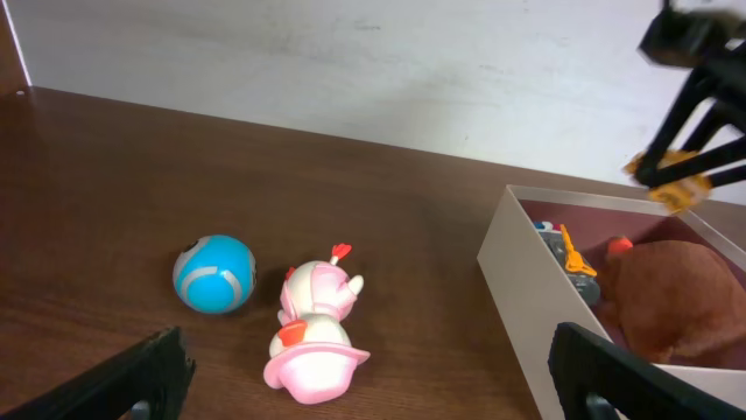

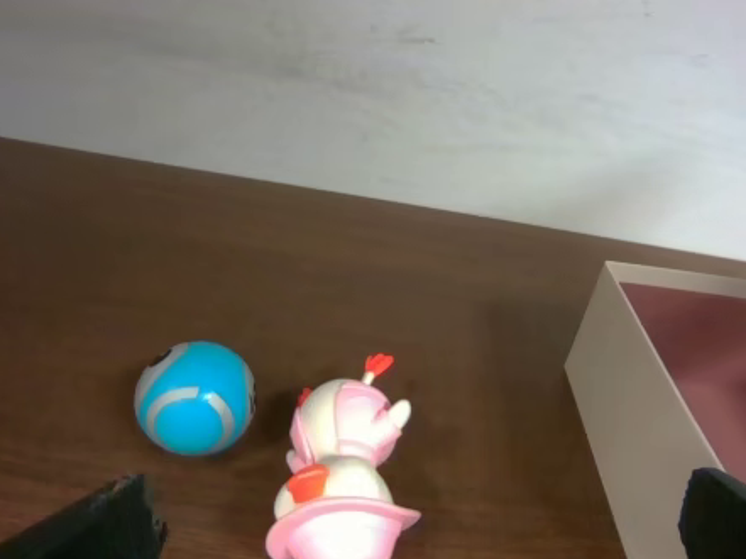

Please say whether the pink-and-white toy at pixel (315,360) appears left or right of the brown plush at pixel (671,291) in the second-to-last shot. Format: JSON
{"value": "left"}
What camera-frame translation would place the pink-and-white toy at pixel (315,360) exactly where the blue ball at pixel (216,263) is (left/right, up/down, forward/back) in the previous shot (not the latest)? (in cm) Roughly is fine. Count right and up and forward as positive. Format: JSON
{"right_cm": -8, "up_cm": 5, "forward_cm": 4}
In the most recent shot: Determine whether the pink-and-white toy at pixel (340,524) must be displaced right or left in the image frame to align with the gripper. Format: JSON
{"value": "right"}
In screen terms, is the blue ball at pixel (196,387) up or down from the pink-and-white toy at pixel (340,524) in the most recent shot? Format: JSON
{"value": "up"}
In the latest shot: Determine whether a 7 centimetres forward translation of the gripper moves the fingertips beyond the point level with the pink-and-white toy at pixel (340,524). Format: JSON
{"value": false}
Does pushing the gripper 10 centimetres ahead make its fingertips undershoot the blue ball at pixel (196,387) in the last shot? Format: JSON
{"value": true}
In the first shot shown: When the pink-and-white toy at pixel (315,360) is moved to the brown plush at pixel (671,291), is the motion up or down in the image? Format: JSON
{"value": "up"}
